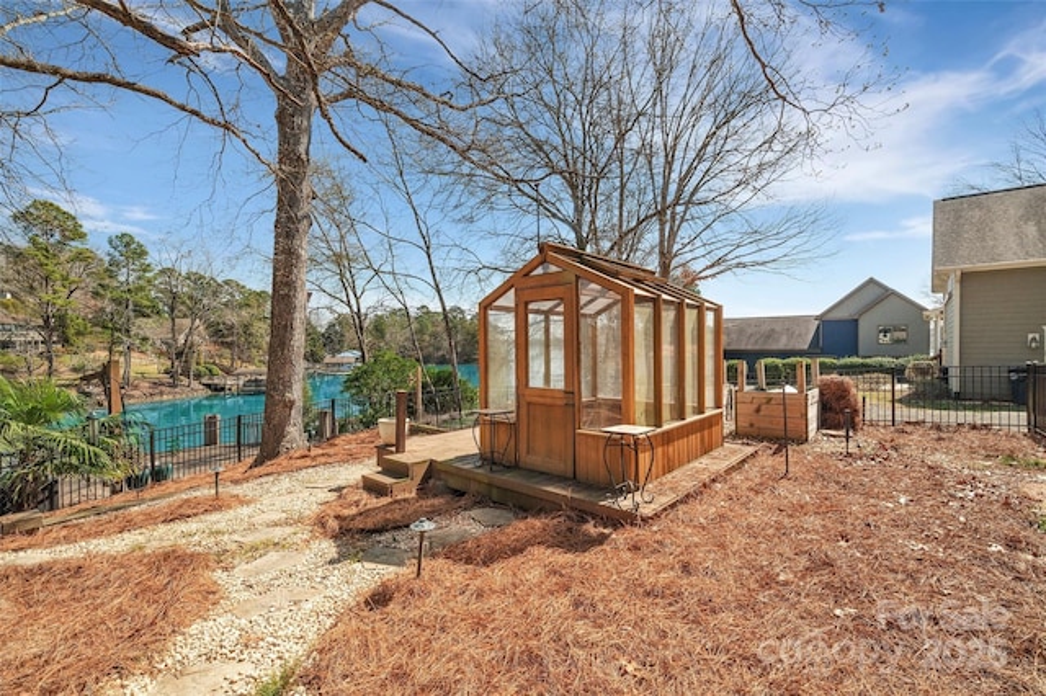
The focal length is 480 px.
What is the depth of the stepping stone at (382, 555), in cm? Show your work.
Endpoints: (360, 557), (410, 558)
Actual span ≈ 40.2 cm
Apparent span = √((410 - 360)² + (558 - 557)²) = 50 px
Distance = focal length · actual span / apparent span = 480 · 40.2 / 50 = 385.9 cm
